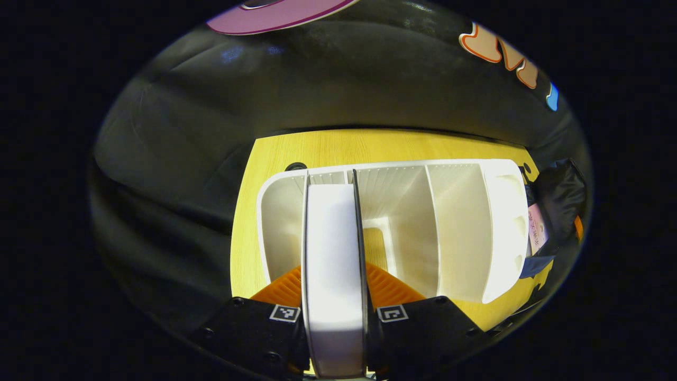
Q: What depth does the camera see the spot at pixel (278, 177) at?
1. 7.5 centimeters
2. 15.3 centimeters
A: 2
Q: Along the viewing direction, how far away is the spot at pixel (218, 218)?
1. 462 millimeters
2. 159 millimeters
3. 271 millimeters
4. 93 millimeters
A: 1
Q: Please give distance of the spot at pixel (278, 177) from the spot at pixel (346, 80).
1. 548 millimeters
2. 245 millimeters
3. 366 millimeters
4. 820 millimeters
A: 2
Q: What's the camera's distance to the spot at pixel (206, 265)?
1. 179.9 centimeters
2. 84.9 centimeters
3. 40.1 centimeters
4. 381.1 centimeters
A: 3
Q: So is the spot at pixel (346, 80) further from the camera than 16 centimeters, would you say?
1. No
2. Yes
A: 2
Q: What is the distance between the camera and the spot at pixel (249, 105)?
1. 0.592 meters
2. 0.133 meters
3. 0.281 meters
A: 3
